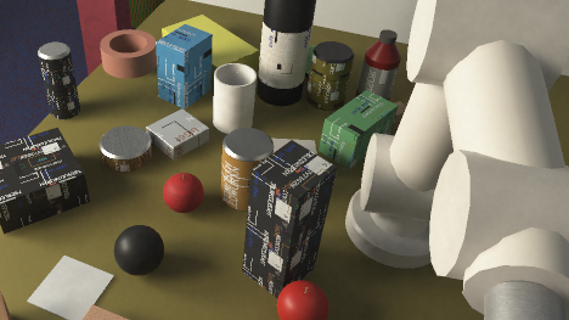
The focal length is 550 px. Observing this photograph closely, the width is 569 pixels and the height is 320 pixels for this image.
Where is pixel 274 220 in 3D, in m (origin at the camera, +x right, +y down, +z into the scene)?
(-0.013, 0.071, 0.642)

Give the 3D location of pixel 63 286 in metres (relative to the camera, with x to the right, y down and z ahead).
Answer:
(-0.290, 0.167, 0.693)

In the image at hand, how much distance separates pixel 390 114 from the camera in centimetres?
95.1

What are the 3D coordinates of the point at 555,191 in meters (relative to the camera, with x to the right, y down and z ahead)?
(0.201, 0.023, 0.437)

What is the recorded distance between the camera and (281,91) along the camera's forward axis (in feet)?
3.337

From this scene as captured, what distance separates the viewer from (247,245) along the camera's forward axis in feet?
2.321

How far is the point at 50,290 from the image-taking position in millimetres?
687

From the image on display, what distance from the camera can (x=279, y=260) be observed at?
0.677 meters

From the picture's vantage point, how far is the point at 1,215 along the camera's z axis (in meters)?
0.722

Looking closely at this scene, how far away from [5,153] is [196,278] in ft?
1.138

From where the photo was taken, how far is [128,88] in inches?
40.69

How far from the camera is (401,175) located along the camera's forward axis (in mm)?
706

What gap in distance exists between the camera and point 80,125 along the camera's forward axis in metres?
0.936

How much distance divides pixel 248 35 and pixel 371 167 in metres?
0.597
